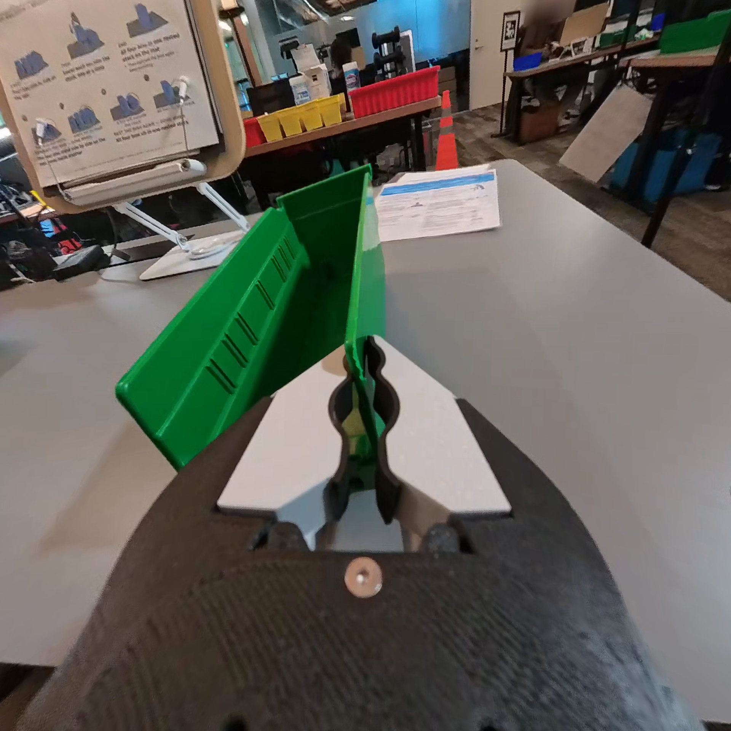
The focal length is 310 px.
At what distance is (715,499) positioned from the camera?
140mm

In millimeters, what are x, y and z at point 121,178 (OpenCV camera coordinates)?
(-325, -249, 408)

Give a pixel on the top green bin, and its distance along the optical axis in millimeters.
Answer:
[237,324], 202 millimeters

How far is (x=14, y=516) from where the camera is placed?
0.716 feet

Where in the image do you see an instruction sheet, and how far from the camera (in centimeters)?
[110, 91], 38.7 centimeters

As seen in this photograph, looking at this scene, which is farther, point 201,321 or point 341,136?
point 341,136

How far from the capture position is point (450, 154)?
270.7 centimetres

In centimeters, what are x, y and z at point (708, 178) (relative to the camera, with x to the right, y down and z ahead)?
(206.1, -112.3, 184.4)

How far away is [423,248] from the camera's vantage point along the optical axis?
39.6 cm

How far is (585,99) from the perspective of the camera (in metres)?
3.68

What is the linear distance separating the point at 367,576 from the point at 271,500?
25mm

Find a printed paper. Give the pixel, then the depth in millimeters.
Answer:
[439, 205], 499 millimeters

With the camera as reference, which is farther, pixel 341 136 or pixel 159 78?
pixel 341 136

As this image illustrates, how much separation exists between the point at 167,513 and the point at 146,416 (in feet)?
0.29

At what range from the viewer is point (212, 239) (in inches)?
23.91

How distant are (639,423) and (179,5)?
60.4 cm

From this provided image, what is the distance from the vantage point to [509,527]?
0.06 metres

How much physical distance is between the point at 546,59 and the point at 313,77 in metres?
3.05

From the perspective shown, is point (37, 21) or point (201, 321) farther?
point (37, 21)

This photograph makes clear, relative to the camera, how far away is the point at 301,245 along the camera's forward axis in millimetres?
337
